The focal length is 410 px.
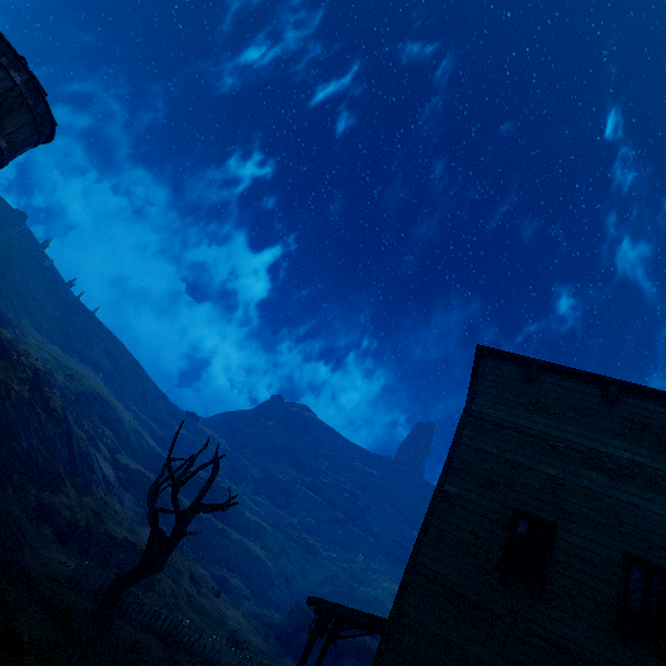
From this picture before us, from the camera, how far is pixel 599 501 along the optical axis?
29.0 feet

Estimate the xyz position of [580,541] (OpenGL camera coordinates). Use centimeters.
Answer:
(498, -425, -840)

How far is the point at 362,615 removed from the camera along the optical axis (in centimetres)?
1042

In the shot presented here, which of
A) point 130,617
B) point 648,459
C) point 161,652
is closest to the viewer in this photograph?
point 648,459

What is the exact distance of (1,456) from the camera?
17.4 meters

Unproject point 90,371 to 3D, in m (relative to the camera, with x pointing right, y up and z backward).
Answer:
(-43.51, -7.02, -69.54)

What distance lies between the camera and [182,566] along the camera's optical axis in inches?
1044

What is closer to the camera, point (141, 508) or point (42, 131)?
point (42, 131)

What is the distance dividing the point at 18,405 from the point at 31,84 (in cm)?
1901

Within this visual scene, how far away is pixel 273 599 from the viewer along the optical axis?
1949 inches

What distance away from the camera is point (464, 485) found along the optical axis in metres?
9.42

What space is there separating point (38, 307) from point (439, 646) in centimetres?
7847

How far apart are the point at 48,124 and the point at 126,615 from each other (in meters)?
15.8

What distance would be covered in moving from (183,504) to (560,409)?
47.7 m

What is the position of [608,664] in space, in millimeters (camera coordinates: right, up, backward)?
(4751, -5774, -7120)

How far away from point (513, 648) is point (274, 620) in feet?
144

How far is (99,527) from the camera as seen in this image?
20431 millimetres

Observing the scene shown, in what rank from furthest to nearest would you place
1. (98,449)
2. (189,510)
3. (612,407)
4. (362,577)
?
(362,577)
(98,449)
(189,510)
(612,407)

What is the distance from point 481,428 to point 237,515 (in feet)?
198

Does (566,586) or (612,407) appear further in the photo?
(612,407)

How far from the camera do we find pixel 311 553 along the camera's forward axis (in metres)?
67.5

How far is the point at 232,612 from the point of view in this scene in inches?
1125

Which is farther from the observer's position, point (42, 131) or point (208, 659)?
point (208, 659)
